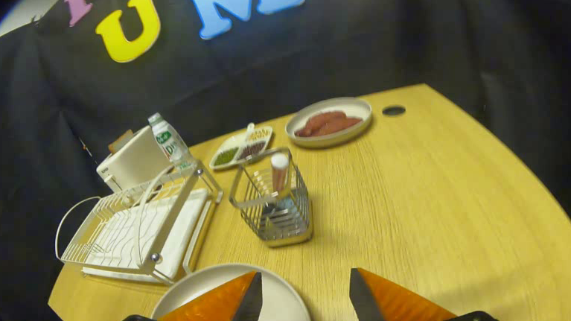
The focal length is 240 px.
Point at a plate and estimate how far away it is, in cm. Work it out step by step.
Position in the image: (354, 106)
Edges: (286, 132), (371, 113)
Apparent span = √((371 − 286)² + (132 − 113)²) = 87 px
Physical span ≈ 18.9 cm
Depth = focal length × physical span / apparent span = 240 × 18.9 / 87 = 52.1 cm
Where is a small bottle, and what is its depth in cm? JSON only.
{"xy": [169, 139], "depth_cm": 49.6}
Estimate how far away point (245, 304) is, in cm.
10.2
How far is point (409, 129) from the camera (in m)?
0.41
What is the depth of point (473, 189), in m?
0.26
